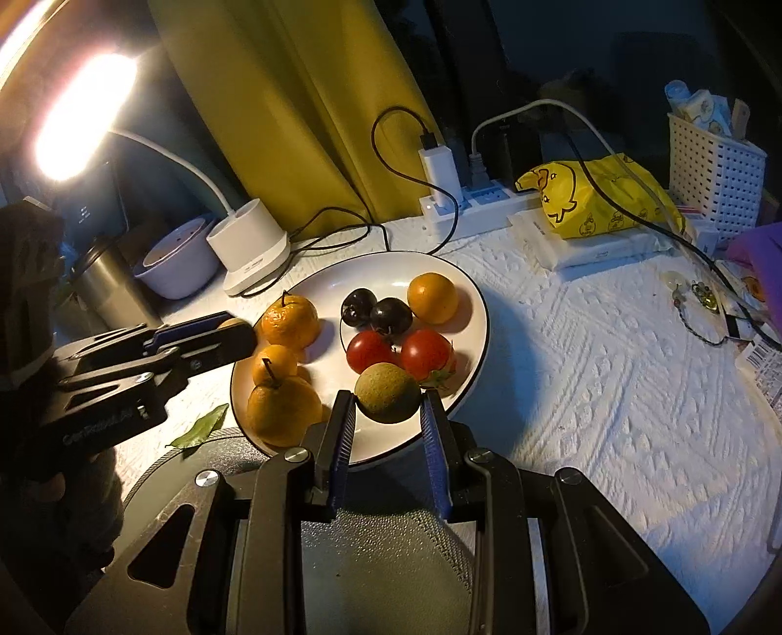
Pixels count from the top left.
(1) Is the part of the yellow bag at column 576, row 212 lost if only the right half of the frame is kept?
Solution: No.
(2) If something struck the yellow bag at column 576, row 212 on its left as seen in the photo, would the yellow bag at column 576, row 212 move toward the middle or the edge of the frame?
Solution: The edge.
